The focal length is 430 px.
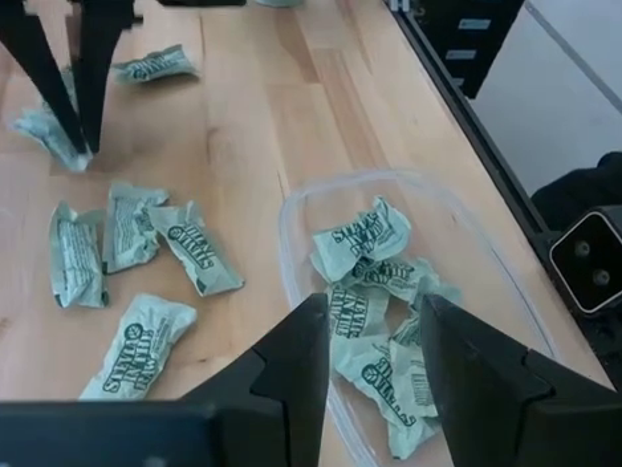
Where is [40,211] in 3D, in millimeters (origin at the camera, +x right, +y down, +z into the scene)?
(-142, -11, 234)

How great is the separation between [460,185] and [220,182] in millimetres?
156

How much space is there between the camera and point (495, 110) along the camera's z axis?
1.765 metres

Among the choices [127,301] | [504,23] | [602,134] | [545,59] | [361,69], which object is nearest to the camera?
[127,301]

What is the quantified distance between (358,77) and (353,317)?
0.706 feet

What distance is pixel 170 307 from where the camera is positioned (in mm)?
203

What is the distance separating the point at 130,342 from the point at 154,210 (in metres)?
0.071

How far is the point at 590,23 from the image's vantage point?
219.9cm

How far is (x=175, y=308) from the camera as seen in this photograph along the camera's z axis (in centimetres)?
20.3

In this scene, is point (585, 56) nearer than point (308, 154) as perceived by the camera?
No

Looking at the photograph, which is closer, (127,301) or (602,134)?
(127,301)

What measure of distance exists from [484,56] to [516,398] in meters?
0.631

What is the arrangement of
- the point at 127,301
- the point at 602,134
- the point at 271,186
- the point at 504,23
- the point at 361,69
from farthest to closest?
the point at 602,134
the point at 504,23
the point at 361,69
the point at 271,186
the point at 127,301

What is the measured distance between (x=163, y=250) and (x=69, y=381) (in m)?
0.073

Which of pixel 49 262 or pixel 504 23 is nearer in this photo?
pixel 49 262

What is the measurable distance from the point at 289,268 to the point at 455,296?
0.285ft

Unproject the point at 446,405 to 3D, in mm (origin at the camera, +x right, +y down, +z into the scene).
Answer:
(28, 35, 86)

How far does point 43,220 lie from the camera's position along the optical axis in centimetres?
23.0

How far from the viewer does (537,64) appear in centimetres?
205.0

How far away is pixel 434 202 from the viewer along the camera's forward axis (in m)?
0.271

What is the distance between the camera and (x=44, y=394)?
18.2 centimetres

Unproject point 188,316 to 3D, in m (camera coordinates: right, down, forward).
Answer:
(-0.056, 0.038, 0.201)

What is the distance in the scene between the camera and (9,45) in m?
0.200
